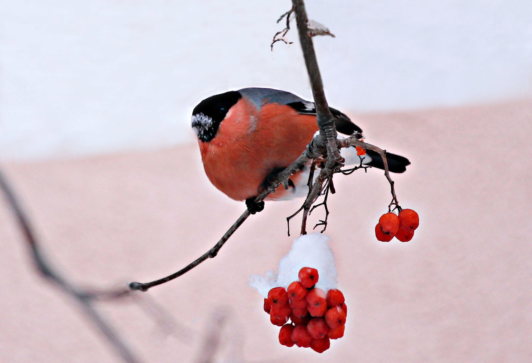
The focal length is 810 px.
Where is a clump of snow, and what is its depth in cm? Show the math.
Location: (301, 259)
Endpoints: (249, 285), (331, 252)
Span in the image = √((331 - 249)² + (285 - 252)²) = 88 px
True span ≈ 5.4 cm
Distance from the camera = focal length × true span / span in the image = 810 × 5.4 / 88 = 49.7 cm
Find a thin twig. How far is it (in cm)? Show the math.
Location: (384, 161)
Endpoints: (353, 135), (400, 209)
Span in the image = √((400 - 353)² + (209 - 135)²) = 88 px
True span ≈ 5.2 cm
Distance from the camera = focal length × true span / span in the image = 810 × 5.2 / 88 = 47.9 cm
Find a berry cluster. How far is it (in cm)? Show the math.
Location: (307, 313)
Endpoints: (271, 289), (343, 335)
Span in the image = √((343 - 271)² + (335 - 289)²) = 85 px
True span ≈ 5.0 cm
Distance from the camera = focal length × true span / span in the image = 810 × 5.0 / 85 = 47.6 cm
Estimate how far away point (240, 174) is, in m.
0.700
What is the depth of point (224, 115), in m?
0.700
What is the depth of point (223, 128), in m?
0.698
